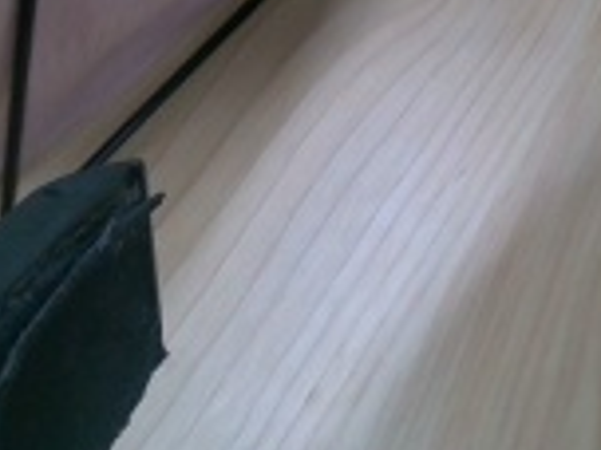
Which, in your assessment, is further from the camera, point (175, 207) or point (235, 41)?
point (235, 41)

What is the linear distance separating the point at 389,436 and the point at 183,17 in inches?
4.80

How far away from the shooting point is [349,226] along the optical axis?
0.22 meters

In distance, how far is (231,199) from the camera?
0.22 metres

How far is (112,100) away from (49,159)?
0.075 ft

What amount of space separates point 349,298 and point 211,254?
3.6cm

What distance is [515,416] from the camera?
0.20m

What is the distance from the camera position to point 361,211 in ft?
0.73

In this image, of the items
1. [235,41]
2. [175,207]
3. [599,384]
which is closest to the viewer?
[599,384]

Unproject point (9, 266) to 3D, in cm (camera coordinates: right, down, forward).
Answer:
(-2.4, 0.3, 7.5)

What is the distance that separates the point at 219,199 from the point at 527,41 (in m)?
0.10

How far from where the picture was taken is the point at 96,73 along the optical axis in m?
0.22

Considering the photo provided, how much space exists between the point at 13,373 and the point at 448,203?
16.4cm

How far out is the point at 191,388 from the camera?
20.2cm

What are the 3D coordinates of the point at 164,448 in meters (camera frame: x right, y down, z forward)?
(-0.029, 0.048, 0.197)

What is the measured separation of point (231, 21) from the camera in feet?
0.81

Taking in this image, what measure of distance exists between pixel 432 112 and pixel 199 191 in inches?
2.63

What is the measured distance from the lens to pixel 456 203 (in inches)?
8.76

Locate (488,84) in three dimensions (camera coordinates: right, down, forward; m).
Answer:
(0.054, -0.040, 0.240)

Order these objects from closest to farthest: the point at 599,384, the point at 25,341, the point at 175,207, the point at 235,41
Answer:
the point at 25,341
the point at 599,384
the point at 175,207
the point at 235,41

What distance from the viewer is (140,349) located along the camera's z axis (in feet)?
0.31

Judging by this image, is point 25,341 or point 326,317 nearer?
point 25,341

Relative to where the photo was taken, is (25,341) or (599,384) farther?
(599,384)
